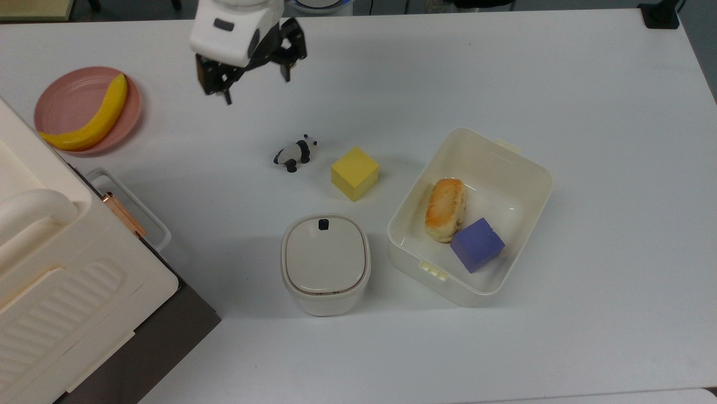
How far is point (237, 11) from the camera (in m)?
0.524
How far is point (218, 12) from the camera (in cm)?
52.6
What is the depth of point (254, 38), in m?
0.534
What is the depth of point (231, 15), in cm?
52.6
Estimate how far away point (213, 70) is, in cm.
63.4
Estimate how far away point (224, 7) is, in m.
0.523
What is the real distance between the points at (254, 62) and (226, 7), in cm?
14.0
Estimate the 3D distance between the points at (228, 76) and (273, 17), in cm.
13.7
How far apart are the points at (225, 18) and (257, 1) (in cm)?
4.3
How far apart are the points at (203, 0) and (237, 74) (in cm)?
13.9
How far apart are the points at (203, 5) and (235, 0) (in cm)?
4.1
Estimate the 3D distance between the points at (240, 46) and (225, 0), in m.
0.046
